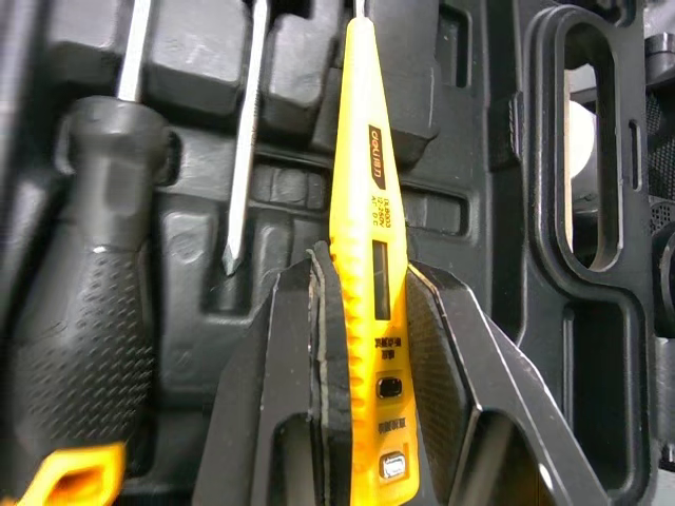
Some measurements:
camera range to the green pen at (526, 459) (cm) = No green pen visible
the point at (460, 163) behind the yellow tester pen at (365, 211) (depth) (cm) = 4
